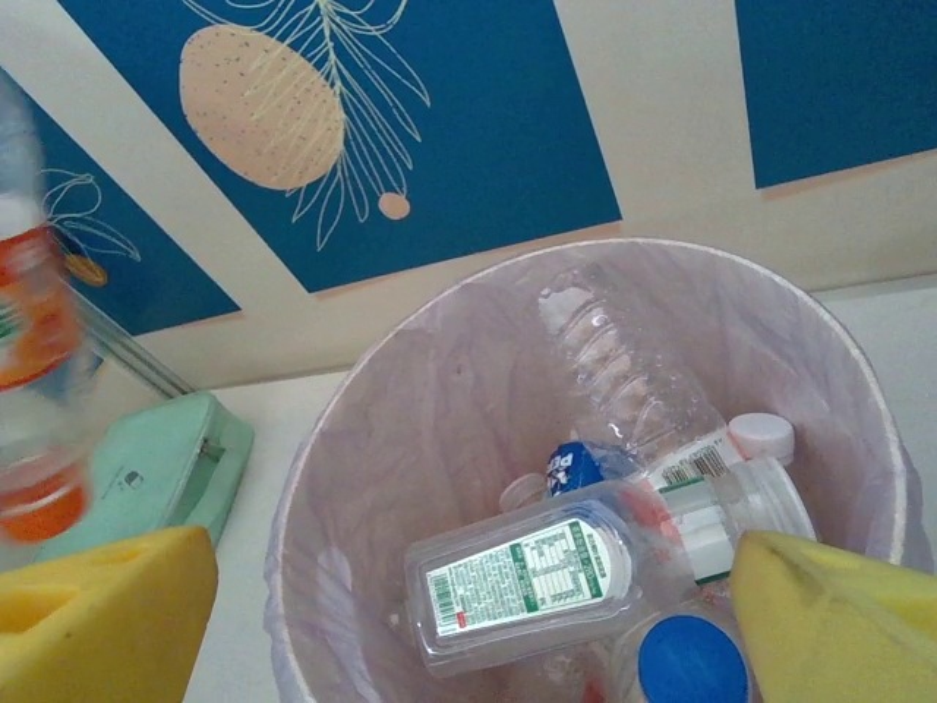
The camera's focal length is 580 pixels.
- To slide the blue cap at pixel <691, 662> to the nearest side edge of the photo, which way should it move, right or left?
= right
- Swinging the camera left or right: which one points it more at the blue cap at pixel <691, 662>?
= right
